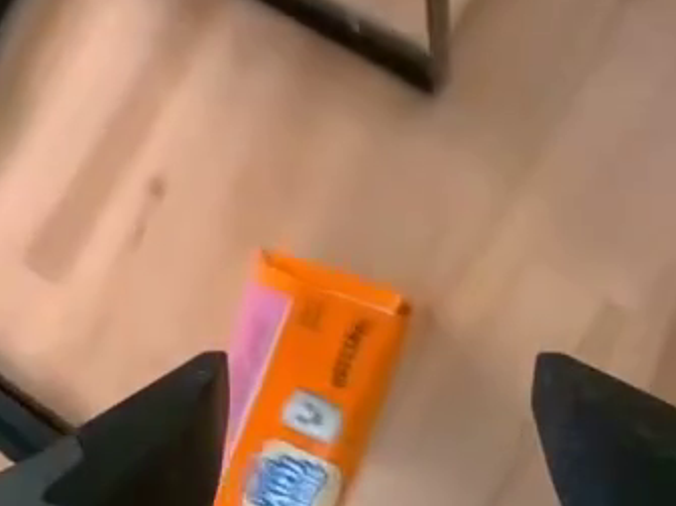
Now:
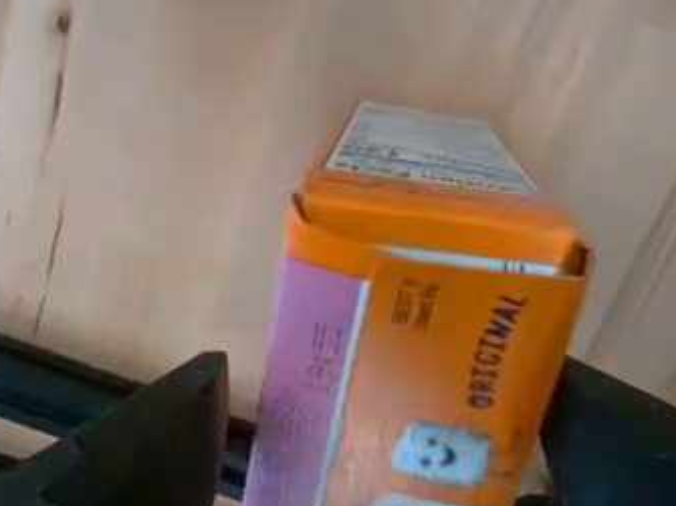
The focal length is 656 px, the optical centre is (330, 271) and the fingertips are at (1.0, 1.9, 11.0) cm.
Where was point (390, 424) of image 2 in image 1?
[286, 388]
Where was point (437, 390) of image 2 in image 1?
[316, 370]
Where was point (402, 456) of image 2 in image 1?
[290, 413]
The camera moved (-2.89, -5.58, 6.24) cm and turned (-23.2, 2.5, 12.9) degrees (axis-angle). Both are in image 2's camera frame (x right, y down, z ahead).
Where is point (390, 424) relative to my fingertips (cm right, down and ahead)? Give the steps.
Match in image 1: (286, 388)
Lens distortion: small
With the camera's turn undone = (286, 388) rotated by (23.2, -2.5, -12.9) degrees = (254, 131)
Shift in y = 131 − 424 = -293 px
Pixels from centre = 131 − 271 = -140 px
Depth = (focal length × move down − pixels from centre × move ahead) / shift = (656 × (-5.58) − (-140) × 6.24) / (-293) = (-3660.48 − (-873.6)) / (-293) = -2786.88 / (-293) = 9.5 cm
Right of the camera = (x − centre x) × depth / focal length = (390 − 330) × 9.5 / 656 = 0.9 cm
Down from the camera = (y − centre y) × depth / focal length = (424 − 271) × 9.5 / 656 = 2.2 cm
From the fingertips = (right, down, depth) − fingertips = (0.9, 2.2, 9.5) − (1.0, 1.9, 11.0) = (-0.1, 0.3, -1.5) cm
Would the fingertips close on that exact spot? yes
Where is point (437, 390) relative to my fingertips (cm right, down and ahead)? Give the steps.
Match in image 1: (316, 370)
Lens distortion: small
With the camera's turn undone = (316, 370) rotated by (23.2, -2.5, -12.9) degrees = (279, 106)
Shift in y = 106 − 390 = -284 px
Pixels from centre = 106 − 271 = -165 px
Depth = (focal length × move down − pixels from centre × move ahead) / shift = (656 × (-5.58) − (-165) × 6.24) / (-284) = (-3660.48 − (-1029.6)) / (-284) = -2630.88 / (-284) = 9.3 cm
Right of the camera = (x − centre x) × depth / focal length = (437 − 330) × 9.3 / 656 = 1.5 cm
Down from the camera = (y − centre y) × depth / focal length = (390 − 271) × 9.3 / 656 = 1.7 cm
From the fingertips = (right, down, depth) − fingertips = (1.5, 1.7, 9.3) − (1.0, 1.9, 11.0) = (0.5, -0.2, -1.7) cm
Would the fingertips close on that exact spot? yes
